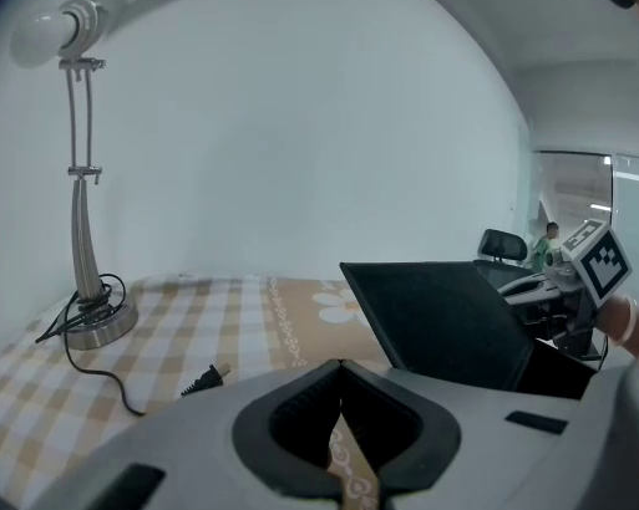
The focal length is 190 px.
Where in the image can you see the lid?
[437, 320]

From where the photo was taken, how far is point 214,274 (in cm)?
44.2

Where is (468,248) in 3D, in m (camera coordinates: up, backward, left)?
(0.051, -0.861, -0.827)

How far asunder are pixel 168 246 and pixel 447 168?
101.3 centimetres

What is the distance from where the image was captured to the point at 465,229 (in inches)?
31.82

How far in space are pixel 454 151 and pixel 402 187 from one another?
0.395 m

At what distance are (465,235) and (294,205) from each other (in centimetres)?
89.3

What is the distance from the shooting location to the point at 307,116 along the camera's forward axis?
17.29 inches

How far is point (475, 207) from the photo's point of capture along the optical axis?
0.816m

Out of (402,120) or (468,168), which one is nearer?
(402,120)

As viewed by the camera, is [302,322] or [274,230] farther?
[274,230]

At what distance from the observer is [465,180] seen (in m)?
0.738

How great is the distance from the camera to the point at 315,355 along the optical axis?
0.241 metres

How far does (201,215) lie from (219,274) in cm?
14.8

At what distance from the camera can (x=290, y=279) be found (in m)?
0.512

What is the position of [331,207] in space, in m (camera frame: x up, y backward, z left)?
(0.136, -0.521, -0.034)

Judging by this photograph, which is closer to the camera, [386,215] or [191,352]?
[191,352]

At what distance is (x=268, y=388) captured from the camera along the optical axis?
7.1 centimetres
